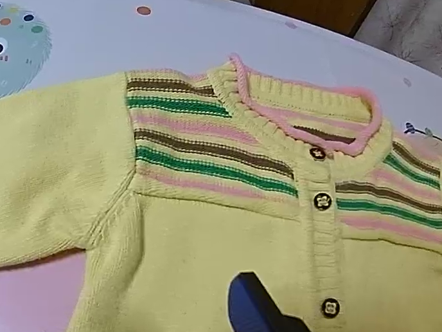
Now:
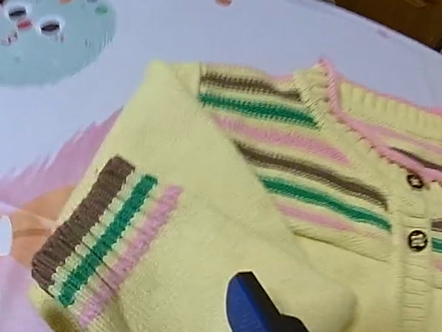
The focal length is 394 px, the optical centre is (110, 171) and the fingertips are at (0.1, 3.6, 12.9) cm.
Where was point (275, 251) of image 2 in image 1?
[197, 219]
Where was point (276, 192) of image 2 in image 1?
[196, 171]
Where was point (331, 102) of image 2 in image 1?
[241, 93]
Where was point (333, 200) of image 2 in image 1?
[245, 174]
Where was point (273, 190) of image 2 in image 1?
[193, 170]
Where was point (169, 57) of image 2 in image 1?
[99, 70]
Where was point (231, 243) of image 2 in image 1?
[159, 216]
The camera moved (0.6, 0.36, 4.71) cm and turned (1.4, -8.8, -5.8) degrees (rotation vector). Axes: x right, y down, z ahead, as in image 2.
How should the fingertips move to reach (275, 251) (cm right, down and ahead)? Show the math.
Same point in image 1: (197, 219)
Lens distortion: too large to triangulate
Depth ≈ 15.2 cm
Right of the camera ≈ 6.9 cm
Down from the camera ≈ 3.3 cm
Offset = (right, down, depth) − fingertips = (6.9, 3.3, 15.2) − (0.1, 3.6, 12.9) = (6.8, -0.3, 2.3) cm
Is that point where the fingertips would close? no
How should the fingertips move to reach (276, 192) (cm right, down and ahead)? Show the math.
Same point in image 1: (196, 171)
Lens distortion: too large to triangulate
Depth ≈ 18.6 cm
Right of the camera ≈ 8.4 cm
Down from the camera ≈ 1.0 cm
Offset = (right, down, depth) − fingertips = (8.4, 1.0, 18.6) − (0.1, 3.6, 12.9) = (8.3, -2.6, 5.7) cm
Is that point where the fingertips would close? no
